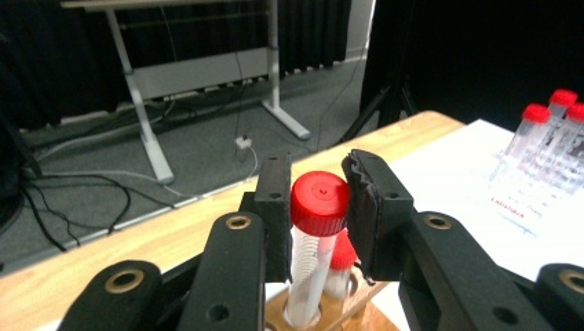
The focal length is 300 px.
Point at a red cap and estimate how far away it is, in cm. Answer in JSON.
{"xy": [318, 196], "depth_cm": 8.8}
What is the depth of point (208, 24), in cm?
173.4
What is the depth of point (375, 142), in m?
0.516
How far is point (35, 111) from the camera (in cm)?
157.7
